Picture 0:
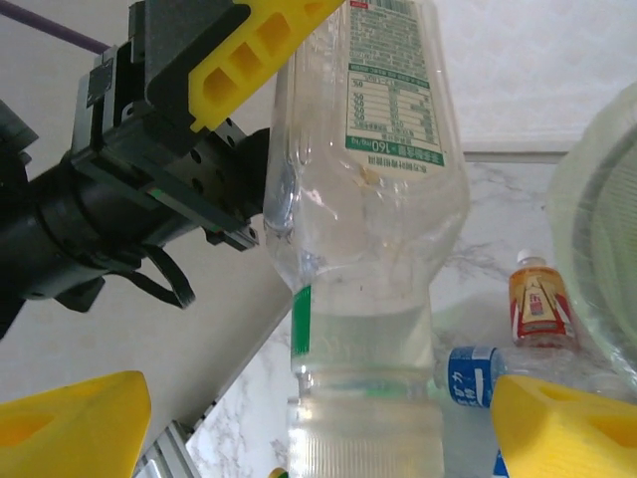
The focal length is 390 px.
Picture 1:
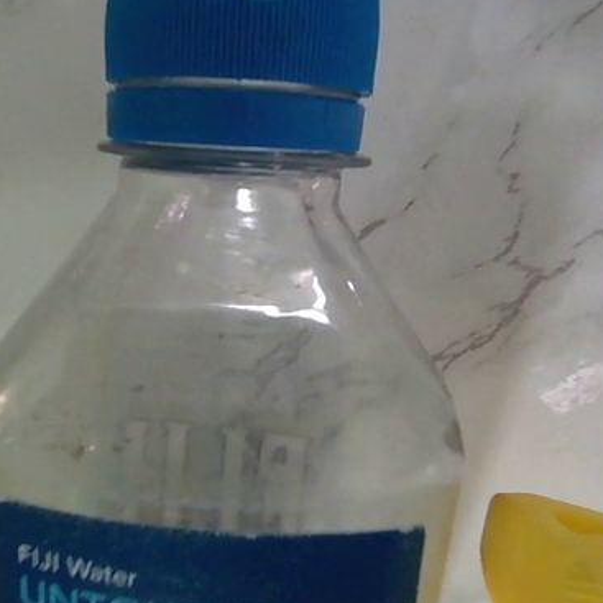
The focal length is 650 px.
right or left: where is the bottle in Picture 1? left
